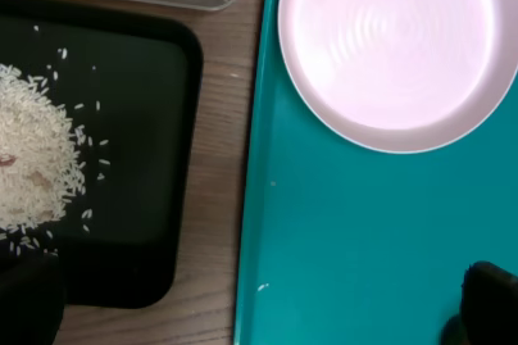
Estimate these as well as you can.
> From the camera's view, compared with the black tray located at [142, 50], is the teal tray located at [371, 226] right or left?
right
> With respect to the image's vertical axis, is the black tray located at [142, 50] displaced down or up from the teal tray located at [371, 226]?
up
